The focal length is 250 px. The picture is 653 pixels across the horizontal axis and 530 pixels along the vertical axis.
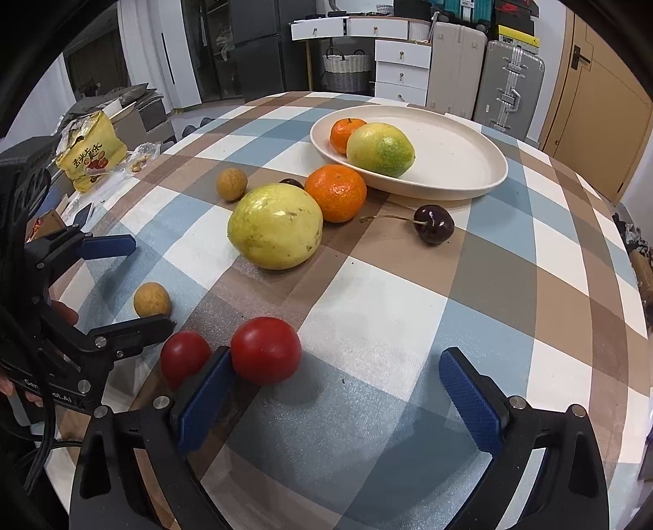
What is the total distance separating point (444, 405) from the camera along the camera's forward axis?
0.11 m

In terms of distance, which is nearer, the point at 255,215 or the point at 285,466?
the point at 285,466

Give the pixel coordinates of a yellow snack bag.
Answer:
(92, 153)

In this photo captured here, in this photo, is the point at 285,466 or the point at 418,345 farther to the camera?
the point at 418,345

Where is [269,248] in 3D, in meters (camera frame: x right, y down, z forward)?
(-0.038, -0.019, 0.134)

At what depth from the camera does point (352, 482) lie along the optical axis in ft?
0.31

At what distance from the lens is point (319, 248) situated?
177 millimetres

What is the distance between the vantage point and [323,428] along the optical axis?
111mm

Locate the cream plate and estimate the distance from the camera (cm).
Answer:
(449, 163), 24.2 cm

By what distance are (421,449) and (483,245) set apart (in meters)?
0.16

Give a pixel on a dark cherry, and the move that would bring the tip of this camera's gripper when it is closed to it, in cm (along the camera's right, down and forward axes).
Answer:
[433, 224], offset (6.5, -7.6, 3.3)

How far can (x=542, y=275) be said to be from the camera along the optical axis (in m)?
0.16

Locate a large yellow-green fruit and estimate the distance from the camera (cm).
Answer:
(275, 226), 12.9 cm

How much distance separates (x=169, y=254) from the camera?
0.18 meters

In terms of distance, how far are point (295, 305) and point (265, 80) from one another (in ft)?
8.03

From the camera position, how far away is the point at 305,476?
96 mm

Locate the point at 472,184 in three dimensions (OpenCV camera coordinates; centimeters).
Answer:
(13.7, -10.0, 21.7)

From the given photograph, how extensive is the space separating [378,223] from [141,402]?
8.56 inches

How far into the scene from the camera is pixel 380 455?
10.2 centimetres

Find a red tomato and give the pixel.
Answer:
(265,350)

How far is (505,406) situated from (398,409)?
62mm

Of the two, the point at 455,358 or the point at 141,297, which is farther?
the point at 141,297
